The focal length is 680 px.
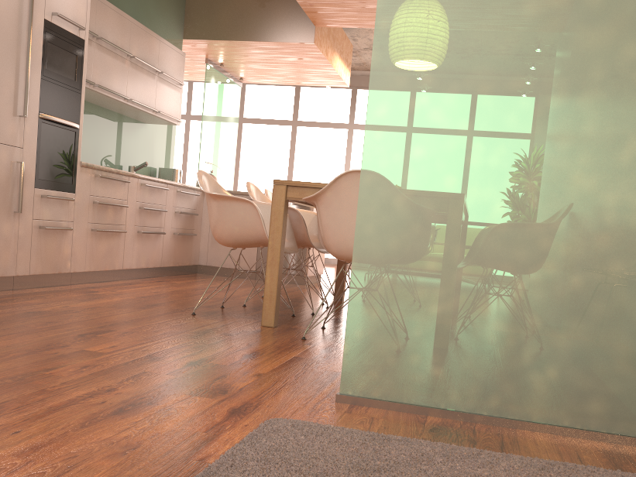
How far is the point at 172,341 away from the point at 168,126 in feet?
17.2

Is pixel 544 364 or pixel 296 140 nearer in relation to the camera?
pixel 544 364

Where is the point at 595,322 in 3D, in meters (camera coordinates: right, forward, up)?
(0.83, 2.03, -0.25)

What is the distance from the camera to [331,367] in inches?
109

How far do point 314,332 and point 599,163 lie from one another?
201cm

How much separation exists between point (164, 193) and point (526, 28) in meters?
4.71

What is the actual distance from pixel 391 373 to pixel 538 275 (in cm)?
54

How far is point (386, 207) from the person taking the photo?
2175 mm

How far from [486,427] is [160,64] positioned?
560cm

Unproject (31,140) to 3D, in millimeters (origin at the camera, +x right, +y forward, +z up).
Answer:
(-1832, 4419, 623)

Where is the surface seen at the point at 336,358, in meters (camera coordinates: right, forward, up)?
(0.08, 2.99, -0.53)

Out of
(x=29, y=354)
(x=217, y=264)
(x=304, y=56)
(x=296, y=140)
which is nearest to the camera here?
(x=29, y=354)

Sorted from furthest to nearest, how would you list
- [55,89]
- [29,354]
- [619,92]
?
[55,89] → [29,354] → [619,92]

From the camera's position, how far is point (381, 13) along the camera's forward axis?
86.1 inches

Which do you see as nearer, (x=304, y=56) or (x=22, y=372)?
(x=22, y=372)

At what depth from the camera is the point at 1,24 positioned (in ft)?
13.4

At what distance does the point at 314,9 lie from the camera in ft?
23.4

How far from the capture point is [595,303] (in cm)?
203

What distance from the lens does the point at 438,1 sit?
215cm

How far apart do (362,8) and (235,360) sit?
5.10 metres

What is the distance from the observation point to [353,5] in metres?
6.91

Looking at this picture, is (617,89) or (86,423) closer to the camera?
(86,423)

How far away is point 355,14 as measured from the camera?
23.5 ft
